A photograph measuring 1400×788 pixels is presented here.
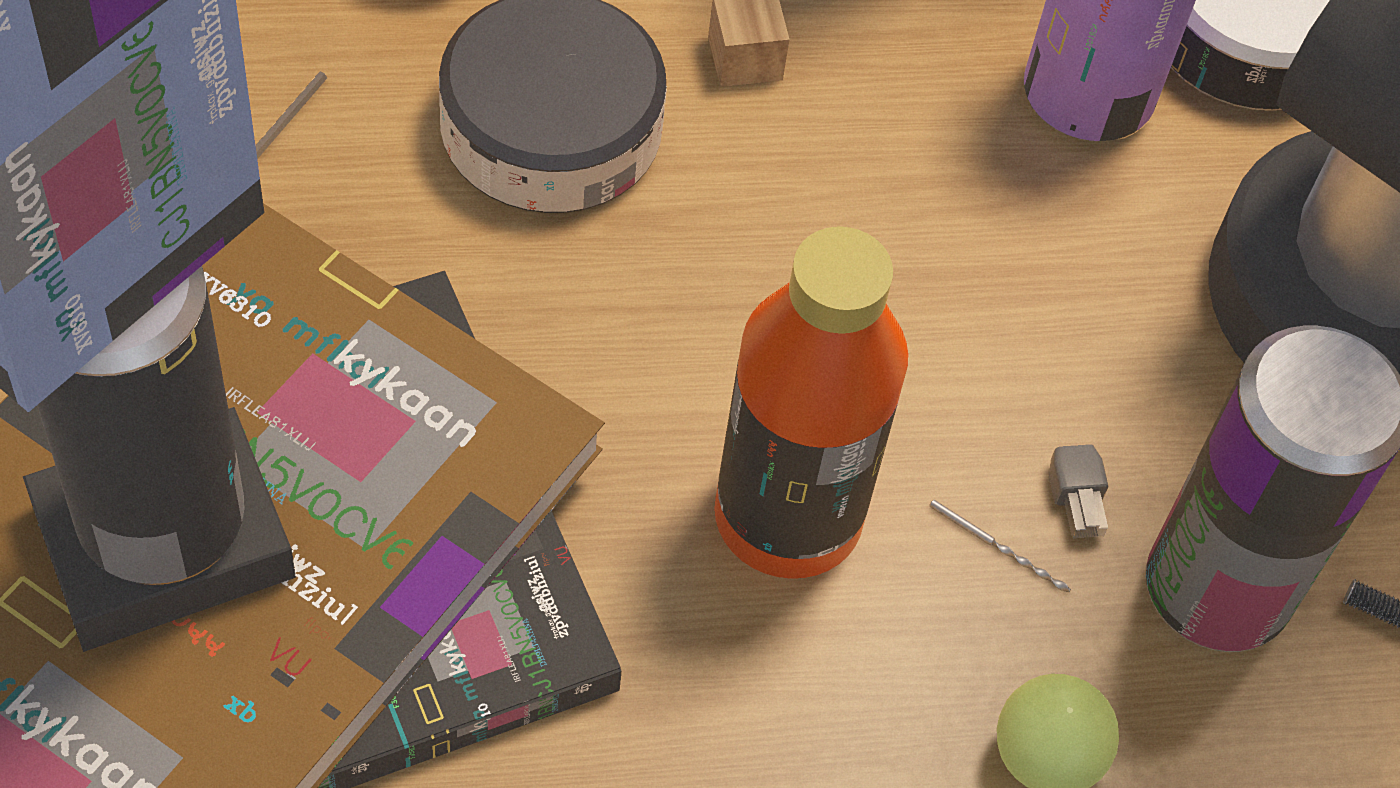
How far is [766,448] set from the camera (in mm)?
785

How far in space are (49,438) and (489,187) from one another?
0.818 ft

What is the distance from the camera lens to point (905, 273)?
92.2 cm

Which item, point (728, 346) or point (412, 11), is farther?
point (412, 11)

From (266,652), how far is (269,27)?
28.7cm

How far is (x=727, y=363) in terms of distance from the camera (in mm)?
895

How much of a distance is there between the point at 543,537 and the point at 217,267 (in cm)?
15.0

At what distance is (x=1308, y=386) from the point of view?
74.8 cm

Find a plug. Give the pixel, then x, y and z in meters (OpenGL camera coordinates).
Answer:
(1080,488), at (0.134, -0.033, -0.865)

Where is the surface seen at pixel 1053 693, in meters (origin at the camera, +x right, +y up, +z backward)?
(0.114, -0.097, -0.795)

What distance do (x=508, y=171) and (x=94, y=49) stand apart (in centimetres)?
33.9

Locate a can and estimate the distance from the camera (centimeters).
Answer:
(1275,486), 75.2 centimeters

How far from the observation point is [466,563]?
0.805m

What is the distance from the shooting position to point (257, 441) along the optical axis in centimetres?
82.3

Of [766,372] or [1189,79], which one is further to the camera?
[1189,79]

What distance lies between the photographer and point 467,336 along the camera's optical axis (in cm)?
85.1

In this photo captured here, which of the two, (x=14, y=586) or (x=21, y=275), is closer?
(x=21, y=275)

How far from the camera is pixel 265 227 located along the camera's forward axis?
86.8 centimetres

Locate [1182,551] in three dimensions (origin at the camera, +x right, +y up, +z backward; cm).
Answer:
(16.1, -5.2, -81.7)
